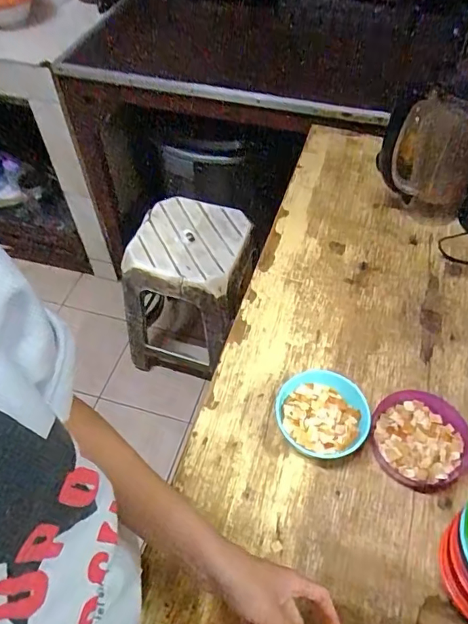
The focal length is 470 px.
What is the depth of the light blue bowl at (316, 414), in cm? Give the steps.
Edges: (274, 413), (371, 413)
Actual size ≈ 12.2 cm
Size in the image = 371 − 274 = 97 px
Depth = focal length × actual size / size in the image = 470 × 12.2 / 97 = 59.1 cm
